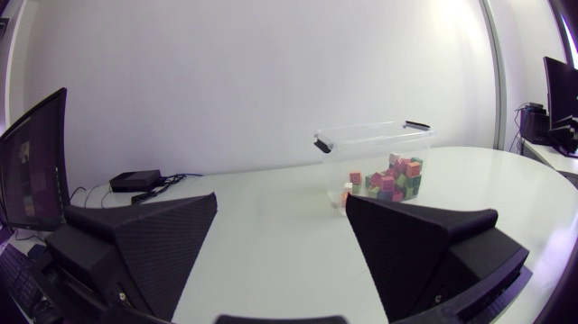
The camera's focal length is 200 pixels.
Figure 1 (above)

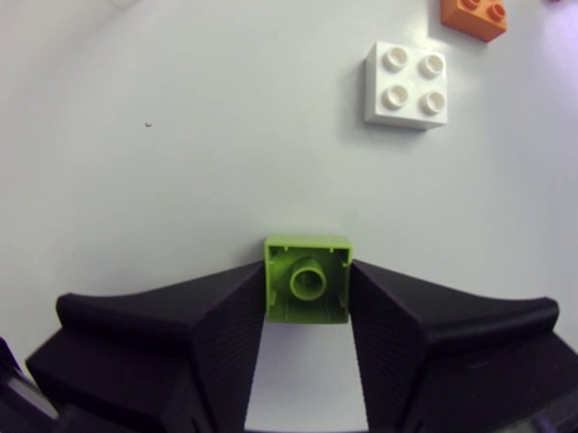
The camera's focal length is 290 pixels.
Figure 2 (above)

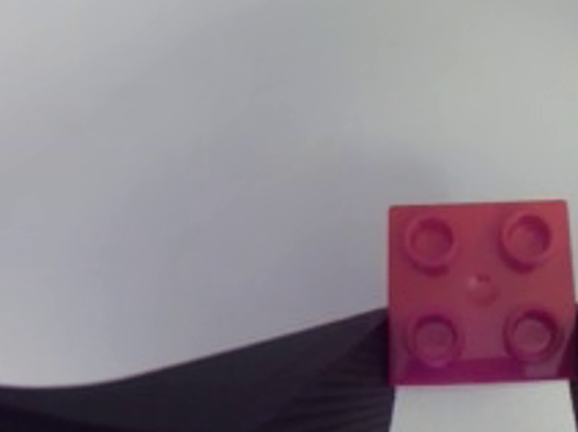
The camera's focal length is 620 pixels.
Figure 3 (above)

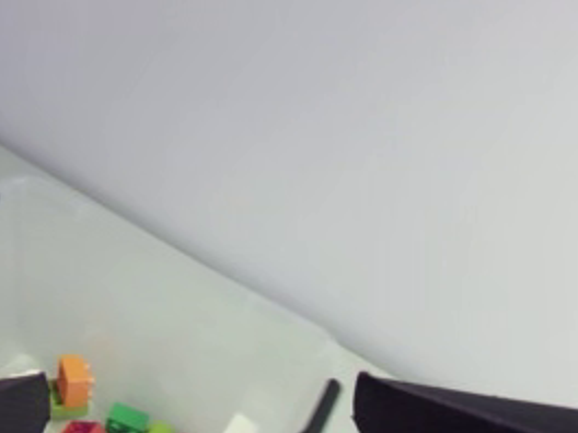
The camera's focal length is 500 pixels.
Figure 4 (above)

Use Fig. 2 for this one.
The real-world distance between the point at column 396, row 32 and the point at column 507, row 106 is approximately 72 mm.
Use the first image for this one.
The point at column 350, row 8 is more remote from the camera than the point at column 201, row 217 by 583 mm.
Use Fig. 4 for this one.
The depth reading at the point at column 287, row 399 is 325 mm.
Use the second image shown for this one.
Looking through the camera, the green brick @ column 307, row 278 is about 107 mm away.
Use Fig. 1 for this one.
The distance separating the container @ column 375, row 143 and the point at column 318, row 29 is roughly 557 mm.
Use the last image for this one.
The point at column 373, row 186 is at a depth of 512 mm.
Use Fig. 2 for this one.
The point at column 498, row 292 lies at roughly 128 mm from the camera.
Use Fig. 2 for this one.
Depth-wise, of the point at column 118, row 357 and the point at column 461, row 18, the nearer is the point at column 118, row 357.
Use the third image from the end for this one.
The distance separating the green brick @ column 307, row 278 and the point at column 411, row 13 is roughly 134 mm.
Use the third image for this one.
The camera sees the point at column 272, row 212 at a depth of 187 mm.
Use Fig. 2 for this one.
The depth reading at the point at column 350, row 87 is 114 mm.
